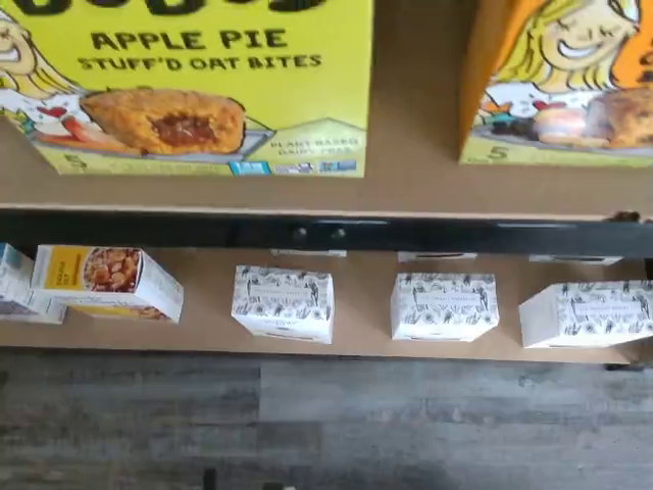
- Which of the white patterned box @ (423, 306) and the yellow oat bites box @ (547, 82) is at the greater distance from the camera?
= white patterned box
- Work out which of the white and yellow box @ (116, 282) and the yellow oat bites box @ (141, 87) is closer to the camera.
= yellow oat bites box
